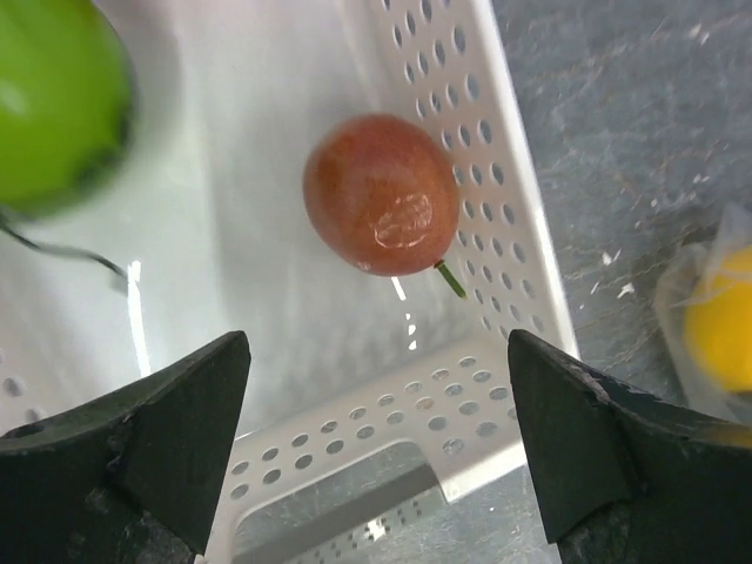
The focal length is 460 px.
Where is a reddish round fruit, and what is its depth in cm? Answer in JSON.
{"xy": [380, 190], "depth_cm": 16.7}
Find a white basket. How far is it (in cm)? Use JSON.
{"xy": [369, 363], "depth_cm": 23.8}
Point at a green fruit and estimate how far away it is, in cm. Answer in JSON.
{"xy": [64, 61], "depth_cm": 14.3}
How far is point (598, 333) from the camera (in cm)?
27.0
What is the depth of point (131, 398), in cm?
9.1
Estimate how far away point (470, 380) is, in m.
0.209
